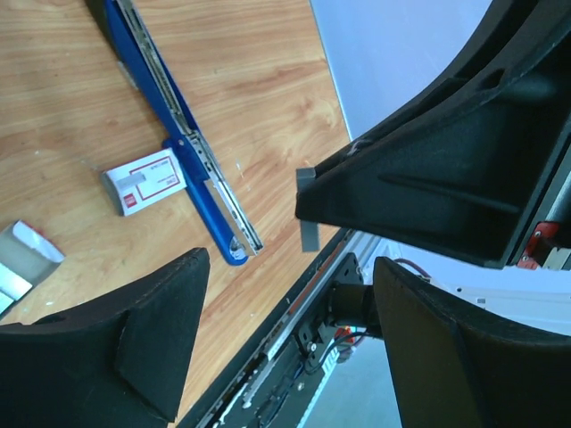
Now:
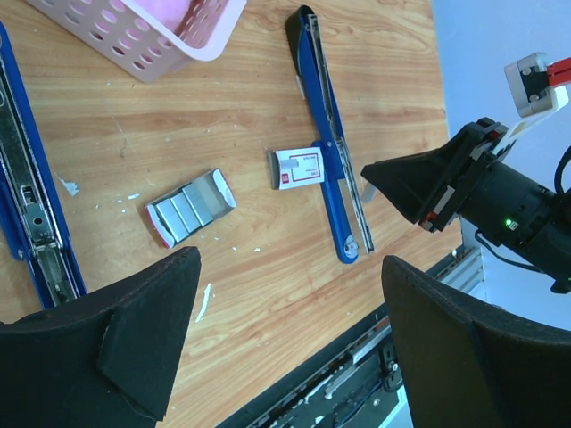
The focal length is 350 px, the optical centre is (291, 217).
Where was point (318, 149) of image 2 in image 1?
[169, 151]
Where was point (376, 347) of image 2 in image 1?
[291, 333]
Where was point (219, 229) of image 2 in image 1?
[51, 290]
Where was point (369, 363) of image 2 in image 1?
[287, 351]
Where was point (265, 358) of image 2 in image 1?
hidden
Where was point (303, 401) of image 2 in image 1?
[219, 423]
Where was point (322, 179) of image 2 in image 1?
[184, 185]
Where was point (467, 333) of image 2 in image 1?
on the gripper
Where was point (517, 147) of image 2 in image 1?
[404, 88]
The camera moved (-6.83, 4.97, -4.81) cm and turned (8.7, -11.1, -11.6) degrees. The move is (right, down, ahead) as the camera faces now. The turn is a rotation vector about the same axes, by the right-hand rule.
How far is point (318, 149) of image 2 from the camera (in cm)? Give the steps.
Same point in image 1: (169, 151)
Lens distortion: small
With the camera's turn undone = (169, 151) rotated by (-8.7, 11.1, 11.6) degrees = (252, 191)
Parallax in x = 252 − 318 = -66 px
Pixels from centre = 252 − 291 = -39 px
Depth = (focal length × move right − pixels from centre × move ahead) / parallax = (350 × (-6.83) − (-39) × (-4.81)) / (-66) = (-2390.5 − 187.59) / (-66) = -2578.09 / (-66) = 39.1 cm
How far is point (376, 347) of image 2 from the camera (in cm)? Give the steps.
Same point in image 1: (291, 333)
Lens distortion: small
With the camera's turn undone = (291, 333) rotated by (-8.7, 11.1, 11.6) degrees = (330, 402)
Parallax in y = 402 − 347 = 55 px
Pixels from centre = 402 − 217 = 185 px
Depth = (focal length × move down − pixels from centre × move ahead) / parallax = (350 × 4.97 − 185 × (-4.81)) / 55 = (1739.5 − (-889.85)) / 55 = 2629.35 / 55 = 47.8 cm
